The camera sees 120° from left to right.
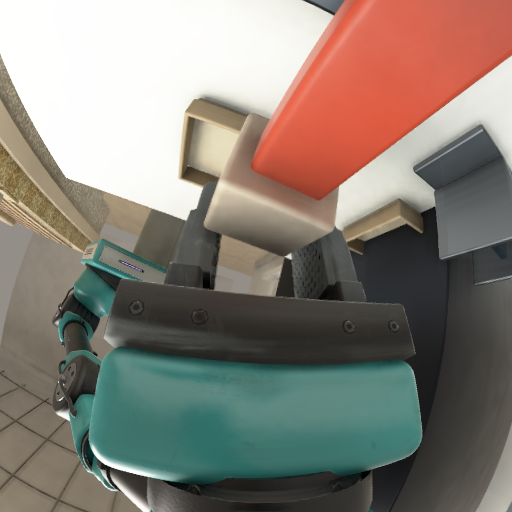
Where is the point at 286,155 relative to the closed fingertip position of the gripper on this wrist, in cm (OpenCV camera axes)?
(0.4, -0.1, -7.8)

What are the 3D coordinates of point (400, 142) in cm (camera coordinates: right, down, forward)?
(9.8, -7.7, 13.3)

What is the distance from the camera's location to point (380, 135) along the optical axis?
1.49 inches

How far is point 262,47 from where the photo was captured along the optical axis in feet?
0.327

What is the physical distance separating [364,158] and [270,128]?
21mm

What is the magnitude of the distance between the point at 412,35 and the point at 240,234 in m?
0.074

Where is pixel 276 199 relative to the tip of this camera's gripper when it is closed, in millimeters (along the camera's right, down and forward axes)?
(2, 7, -69)

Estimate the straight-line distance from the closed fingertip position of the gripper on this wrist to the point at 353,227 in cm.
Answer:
14.7

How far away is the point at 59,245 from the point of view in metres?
3.493

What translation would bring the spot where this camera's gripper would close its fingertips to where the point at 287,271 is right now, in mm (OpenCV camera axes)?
(57, 51, 335)

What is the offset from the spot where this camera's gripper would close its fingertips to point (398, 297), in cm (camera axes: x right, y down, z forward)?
(12.4, 5.8, 6.1)

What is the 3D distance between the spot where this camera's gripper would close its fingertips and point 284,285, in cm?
33.8

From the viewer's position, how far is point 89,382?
245 mm

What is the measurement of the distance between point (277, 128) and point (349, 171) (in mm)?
19

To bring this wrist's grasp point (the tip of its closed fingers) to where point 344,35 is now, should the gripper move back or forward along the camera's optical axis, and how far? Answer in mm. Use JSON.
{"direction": "back", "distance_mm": 107}

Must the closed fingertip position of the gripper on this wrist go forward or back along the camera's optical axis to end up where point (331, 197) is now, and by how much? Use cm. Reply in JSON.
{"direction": "back", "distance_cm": 6.3}

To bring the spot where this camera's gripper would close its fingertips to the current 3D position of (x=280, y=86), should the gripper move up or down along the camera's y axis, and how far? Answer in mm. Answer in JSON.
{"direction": "up", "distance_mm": 82}

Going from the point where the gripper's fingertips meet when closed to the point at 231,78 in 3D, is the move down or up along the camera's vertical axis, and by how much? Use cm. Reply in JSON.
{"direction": "up", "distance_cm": 9.0}

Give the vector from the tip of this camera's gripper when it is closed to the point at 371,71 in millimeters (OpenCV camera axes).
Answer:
(14, -7, -103)

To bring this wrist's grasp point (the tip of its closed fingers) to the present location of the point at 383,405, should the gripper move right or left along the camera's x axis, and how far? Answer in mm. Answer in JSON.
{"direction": "right", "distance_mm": 32}
